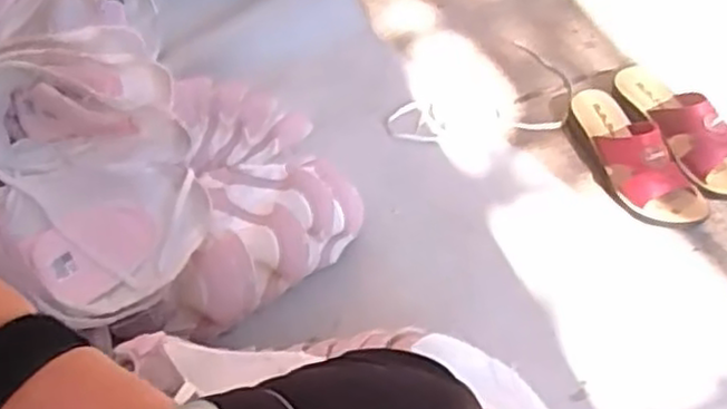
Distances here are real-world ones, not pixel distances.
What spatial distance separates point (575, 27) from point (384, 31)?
28.6 cm

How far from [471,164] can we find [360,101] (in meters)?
0.180

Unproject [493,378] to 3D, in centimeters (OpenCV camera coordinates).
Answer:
(13.1, 17.5, 77.9)

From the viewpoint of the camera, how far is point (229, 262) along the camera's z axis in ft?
2.529

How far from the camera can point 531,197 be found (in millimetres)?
971

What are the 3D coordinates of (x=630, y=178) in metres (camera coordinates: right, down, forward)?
(0.324, -0.031, 0.940)

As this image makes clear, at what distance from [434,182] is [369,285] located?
0.563 feet

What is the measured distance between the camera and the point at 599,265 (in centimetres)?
92.3

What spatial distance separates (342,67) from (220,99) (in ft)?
0.862

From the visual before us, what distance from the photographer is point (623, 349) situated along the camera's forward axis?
857mm

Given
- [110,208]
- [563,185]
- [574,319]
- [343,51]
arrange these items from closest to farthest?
1. [110,208]
2. [574,319]
3. [563,185]
4. [343,51]

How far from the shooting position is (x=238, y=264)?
770mm

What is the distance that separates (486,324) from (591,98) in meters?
0.358

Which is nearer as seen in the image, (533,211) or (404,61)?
(533,211)

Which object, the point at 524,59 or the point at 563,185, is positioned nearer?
the point at 563,185

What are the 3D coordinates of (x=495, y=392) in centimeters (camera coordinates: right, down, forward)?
(13.2, 18.8, 77.2)

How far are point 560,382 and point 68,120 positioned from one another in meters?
0.582

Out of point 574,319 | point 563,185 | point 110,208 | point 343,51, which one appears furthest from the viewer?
point 343,51

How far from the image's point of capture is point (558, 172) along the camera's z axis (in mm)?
1000

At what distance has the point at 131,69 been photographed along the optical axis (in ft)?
2.602

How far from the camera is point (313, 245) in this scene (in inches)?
33.92

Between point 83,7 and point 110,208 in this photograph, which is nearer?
point 110,208

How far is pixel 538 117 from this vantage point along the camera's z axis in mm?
1053
